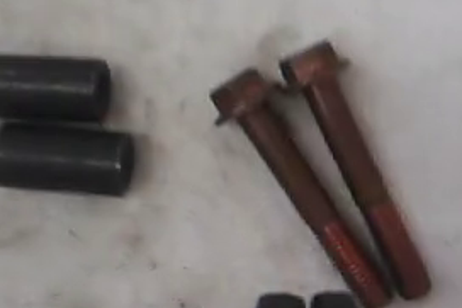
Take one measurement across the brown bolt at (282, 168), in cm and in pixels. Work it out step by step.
Actual size ≈ 6.6 cm
Opposite edges: (231, 78), (355, 293)
Size in the image = sqrt((355 - 231)^2 + (293 - 78)^2) = 248 px
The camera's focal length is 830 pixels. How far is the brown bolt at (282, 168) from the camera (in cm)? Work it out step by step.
Distance from the camera = focal length * actual size / size in the image = 830 * 6.6 / 248 = 22.1 cm
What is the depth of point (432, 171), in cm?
23.0
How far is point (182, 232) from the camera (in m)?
0.229
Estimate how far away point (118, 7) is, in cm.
23.2
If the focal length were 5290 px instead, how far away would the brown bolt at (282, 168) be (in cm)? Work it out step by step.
Distance from the camera = focal length * actual size / size in the image = 5290 * 6.6 / 248 = 140.8 cm
